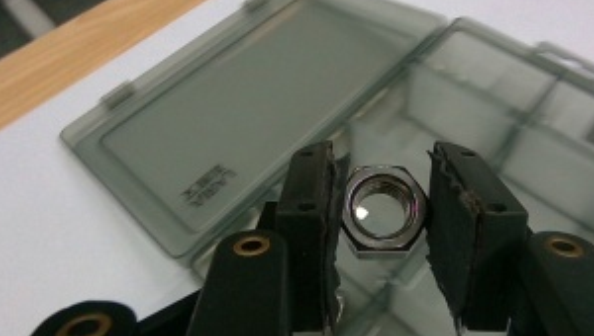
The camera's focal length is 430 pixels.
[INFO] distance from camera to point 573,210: 200 mm
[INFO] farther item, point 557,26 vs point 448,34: point 557,26
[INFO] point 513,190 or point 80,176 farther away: point 80,176
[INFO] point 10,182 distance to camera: 261 mm
